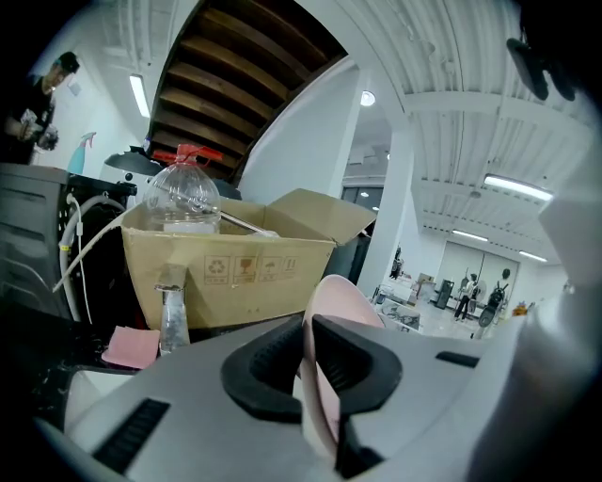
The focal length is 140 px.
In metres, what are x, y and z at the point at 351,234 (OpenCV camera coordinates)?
(0.176, -0.032, 0.508)

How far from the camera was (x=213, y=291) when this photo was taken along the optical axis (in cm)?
27.5

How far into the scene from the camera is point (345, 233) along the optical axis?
518 mm

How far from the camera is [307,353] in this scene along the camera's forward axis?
0.099 metres

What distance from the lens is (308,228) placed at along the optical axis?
23.51 inches

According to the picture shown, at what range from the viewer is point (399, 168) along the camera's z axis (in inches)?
48.88

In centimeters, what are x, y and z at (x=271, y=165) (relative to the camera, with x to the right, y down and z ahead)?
(-33.4, -81.6, 135.1)

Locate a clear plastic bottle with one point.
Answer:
(183,201)

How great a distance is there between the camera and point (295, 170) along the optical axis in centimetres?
103.0

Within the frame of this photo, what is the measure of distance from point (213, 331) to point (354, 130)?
4.115ft

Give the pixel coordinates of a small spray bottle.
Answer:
(171, 315)

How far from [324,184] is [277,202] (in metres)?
0.302

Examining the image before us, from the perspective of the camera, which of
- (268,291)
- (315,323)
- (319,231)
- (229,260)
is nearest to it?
(315,323)

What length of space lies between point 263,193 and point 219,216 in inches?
39.41

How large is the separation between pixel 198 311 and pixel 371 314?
35.2cm

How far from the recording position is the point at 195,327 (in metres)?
0.269

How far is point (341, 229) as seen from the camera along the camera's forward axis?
54.0 cm

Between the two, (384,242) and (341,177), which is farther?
(384,242)

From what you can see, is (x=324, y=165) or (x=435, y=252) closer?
(x=324, y=165)
